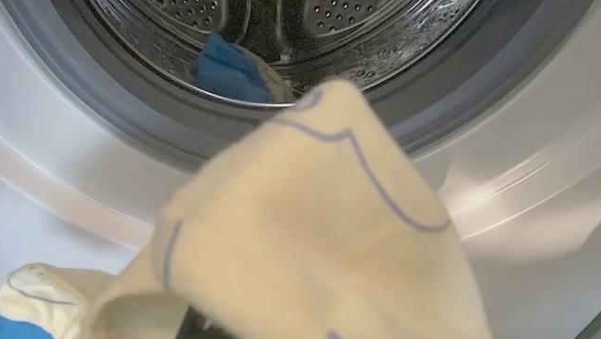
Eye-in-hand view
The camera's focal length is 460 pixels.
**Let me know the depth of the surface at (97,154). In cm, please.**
The depth is 30.3 centimetres.

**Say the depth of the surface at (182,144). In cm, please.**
Close to 30.6 centimetres.

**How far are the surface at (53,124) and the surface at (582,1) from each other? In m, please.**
The distance is about 0.313 metres.

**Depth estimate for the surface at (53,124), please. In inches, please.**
11.3 inches.

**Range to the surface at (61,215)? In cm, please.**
31.4 centimetres.

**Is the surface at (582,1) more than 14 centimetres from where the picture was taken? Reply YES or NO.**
YES

